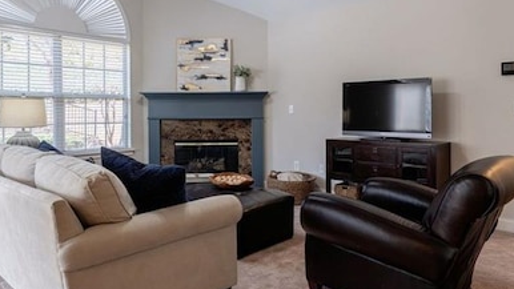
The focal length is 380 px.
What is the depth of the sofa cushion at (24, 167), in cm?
213.1
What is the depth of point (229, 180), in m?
3.24
